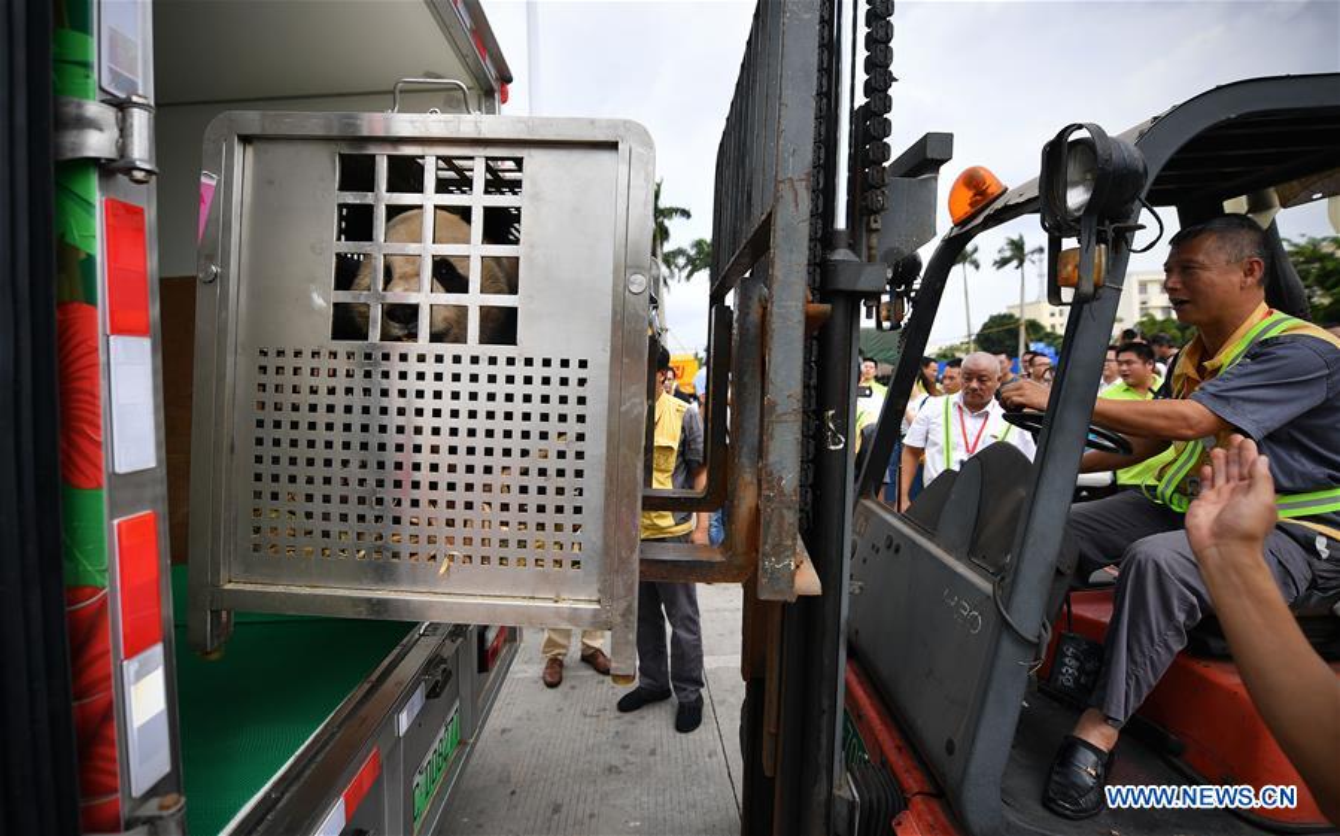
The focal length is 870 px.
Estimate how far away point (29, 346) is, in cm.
104.2
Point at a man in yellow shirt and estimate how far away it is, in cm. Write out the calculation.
Pixel: (659, 593)
Opposite edges: (668, 352), (677, 730)
Size in the image = √((677 - 668)² + (730 - 352)²) = 378 px
Actual size ≈ 161.6 cm
Distance from the camera = focal length × actual size / size in the image = 870 × 161.6 / 378 = 371.9 cm
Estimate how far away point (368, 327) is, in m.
1.561
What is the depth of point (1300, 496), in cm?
193.6
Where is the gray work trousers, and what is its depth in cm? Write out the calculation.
Pixel: (1158, 589)
Opposite edges: (1090, 699), (1278, 529)
Size in the image = √((1278 - 1090)² + (699 - 529)²) = 253 px
Actual size ≈ 53.7 cm
Distance from the camera = focal length × actual size / size in the image = 870 × 53.7 / 253 = 184.7 cm
